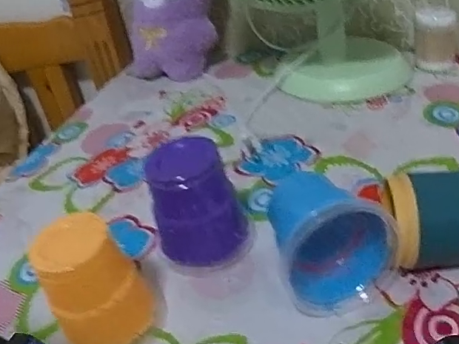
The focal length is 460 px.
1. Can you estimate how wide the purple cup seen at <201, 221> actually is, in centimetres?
5.7 centimetres
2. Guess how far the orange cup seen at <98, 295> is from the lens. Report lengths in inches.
10.0 inches
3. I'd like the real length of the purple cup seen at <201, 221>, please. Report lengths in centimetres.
9.3 centimetres
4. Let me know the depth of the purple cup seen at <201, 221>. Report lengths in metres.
0.304 metres
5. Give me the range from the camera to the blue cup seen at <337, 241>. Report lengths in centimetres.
30.3 centimetres
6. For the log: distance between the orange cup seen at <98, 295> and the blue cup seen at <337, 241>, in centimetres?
15.9 centimetres
